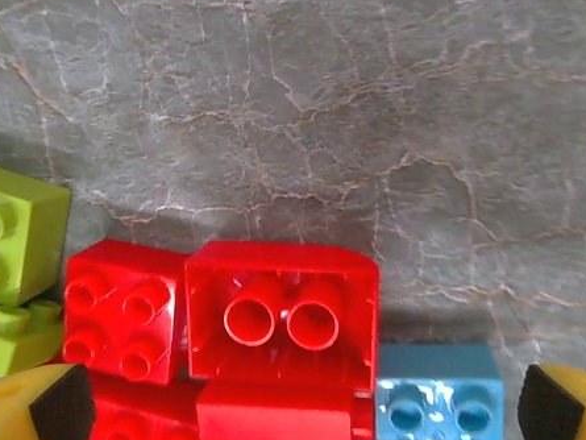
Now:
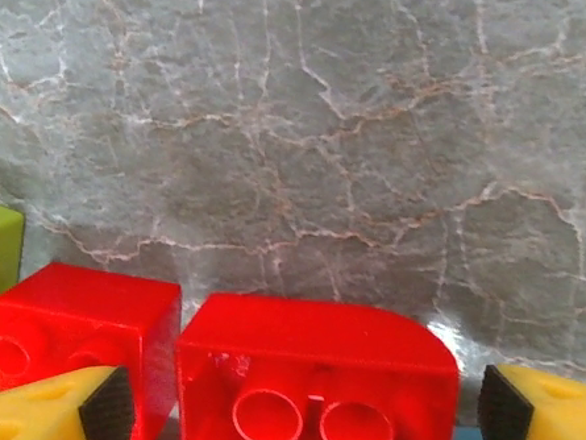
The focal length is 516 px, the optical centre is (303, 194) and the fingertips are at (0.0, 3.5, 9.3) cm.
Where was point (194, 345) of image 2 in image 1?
[196, 265]
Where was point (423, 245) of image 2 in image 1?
[361, 201]
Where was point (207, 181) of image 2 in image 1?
[207, 159]
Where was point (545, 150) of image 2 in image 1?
[441, 129]
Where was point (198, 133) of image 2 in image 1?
[200, 125]
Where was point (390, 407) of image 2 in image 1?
[335, 306]
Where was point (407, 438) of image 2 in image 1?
[348, 329]
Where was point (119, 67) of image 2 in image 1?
[145, 80]
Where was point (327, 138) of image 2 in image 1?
[291, 126]
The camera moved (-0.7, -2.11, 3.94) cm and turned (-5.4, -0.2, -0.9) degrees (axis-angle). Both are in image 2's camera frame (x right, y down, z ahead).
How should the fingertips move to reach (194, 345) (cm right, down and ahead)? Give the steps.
Same point in image 1: (196, 265)
Lens distortion: small
With the camera's turn undone = (196, 265) rotated by (5.4, 0.2, 0.9) degrees = (198, 214)
Shift in y = 214 - 345 = -131 px
Pixels from centre = 214 - 194 = 20 px
Depth = (focal length · move down - pixels from centre · move ahead) / shift = (516 · (-2.11) - 20 · 3.94) / (-131) = (-1088.76 - 78.8) / (-131) = -1167.56 / (-131) = 8.9 cm
Right of the camera = (x - centre x) · depth / focal length = (194 - 303) · 8.9 / 516 = -1.9 cm
Down from the camera = (y - centre y) · depth / focal length = (345 - 194) · 8.9 / 516 = 2.6 cm
From the fingertips = (right, down, depth) - fingertips = (-1.9, 2.6, 8.9) - (0.0, 3.5, 9.3) = (-1.9, -0.9, -0.4) cm
Between the fingers? yes
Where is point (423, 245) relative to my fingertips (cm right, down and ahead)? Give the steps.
Same point in image 1: (361, 201)
Lens distortion: small
With the camera's turn undone = (361, 201) rotated by (5.4, 0.2, 0.9) degrees = (363, 153)
Shift in y = 153 - 245 = -92 px
Pixels from centre = 153 - 194 = -41 px
Depth = (focal length · move down - pixels from centre · move ahead) / shift = (516 · (-2.11) - (-41) · 3.94) / (-92) = (-1088.76 - (-161.54)) / (-92) = -927.22 / (-92) = 10.1 cm
Right of the camera = (x - centre x) · depth / focal length = (423 - 303) · 10.1 / 516 = 2.3 cm
Down from the camera = (y - centre y) · depth / focal length = (245 - 194) · 10.1 / 516 = 1.0 cm
From the fingertips = (right, down, depth) - fingertips = (2.3, 1.0, 10.1) - (0.0, 3.5, 9.3) = (2.3, -2.5, 0.8) cm
Between the fingers? no
